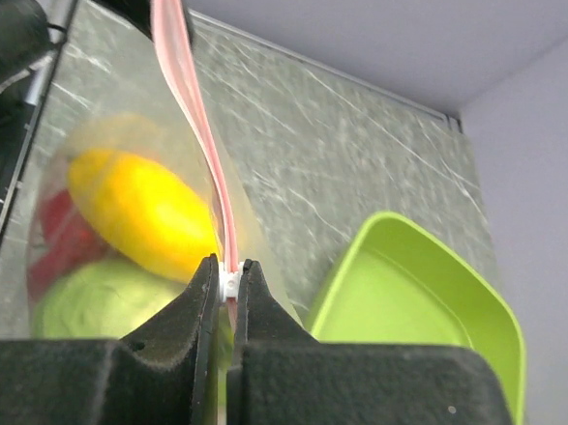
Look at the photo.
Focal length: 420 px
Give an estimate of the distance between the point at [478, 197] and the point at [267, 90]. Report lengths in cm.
42.9 cm.
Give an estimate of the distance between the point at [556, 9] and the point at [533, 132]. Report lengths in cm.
18.6 cm.
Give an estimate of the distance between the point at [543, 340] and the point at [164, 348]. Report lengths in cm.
71.2 cm.
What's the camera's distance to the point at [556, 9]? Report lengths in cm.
67.2 cm.
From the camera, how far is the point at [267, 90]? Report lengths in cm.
61.1 cm.
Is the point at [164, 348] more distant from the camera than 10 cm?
No.
